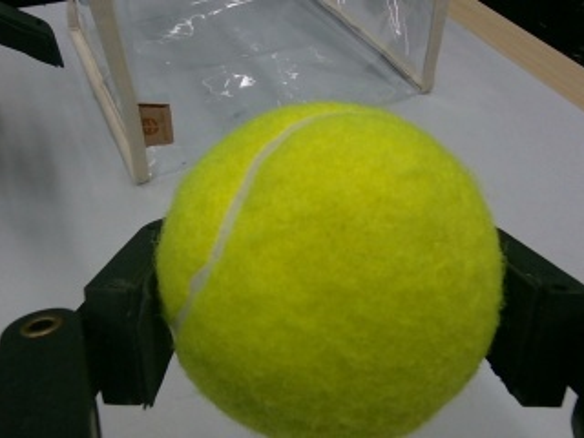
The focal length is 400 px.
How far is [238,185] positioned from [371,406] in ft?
0.13

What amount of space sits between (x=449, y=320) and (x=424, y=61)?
307 mm

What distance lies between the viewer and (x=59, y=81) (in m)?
0.32

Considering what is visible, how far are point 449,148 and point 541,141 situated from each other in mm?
75

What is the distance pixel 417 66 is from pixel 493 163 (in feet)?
0.37

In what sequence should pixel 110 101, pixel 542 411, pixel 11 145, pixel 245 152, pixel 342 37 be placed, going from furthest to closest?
pixel 342 37 > pixel 110 101 > pixel 11 145 > pixel 542 411 > pixel 245 152

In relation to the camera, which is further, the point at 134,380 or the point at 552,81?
the point at 552,81

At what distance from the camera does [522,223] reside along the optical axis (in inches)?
10.23

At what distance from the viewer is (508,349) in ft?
0.25

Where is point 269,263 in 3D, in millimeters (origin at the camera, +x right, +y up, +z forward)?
(-3, -7, 58)

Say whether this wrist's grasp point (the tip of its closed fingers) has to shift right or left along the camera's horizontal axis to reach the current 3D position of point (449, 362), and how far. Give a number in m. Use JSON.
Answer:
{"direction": "right", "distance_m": 0.019}

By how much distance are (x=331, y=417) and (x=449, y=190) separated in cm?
4.0

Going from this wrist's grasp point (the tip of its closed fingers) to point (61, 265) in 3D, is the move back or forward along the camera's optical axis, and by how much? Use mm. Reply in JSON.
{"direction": "forward", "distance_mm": 109}

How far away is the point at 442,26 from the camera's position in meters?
0.30

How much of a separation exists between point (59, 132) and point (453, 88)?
1.045 feet

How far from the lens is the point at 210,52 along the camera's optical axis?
0.36 m

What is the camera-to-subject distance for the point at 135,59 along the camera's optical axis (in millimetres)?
346

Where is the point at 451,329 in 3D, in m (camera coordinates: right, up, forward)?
(0.025, -0.017, 0.063)

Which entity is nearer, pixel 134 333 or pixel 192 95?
pixel 134 333

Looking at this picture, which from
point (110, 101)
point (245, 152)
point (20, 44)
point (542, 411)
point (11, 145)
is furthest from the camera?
point (110, 101)

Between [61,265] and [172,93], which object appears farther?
[172,93]

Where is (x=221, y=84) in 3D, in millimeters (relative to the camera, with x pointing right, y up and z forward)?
(-59, 112, 330)

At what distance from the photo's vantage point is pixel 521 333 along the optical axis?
73 mm

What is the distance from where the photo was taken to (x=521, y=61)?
41.1 cm

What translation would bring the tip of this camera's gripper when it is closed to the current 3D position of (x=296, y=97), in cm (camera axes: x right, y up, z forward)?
(-0.3, 10.6, 21.2)

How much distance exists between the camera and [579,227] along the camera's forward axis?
0.854 feet

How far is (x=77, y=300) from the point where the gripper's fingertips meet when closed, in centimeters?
16.1
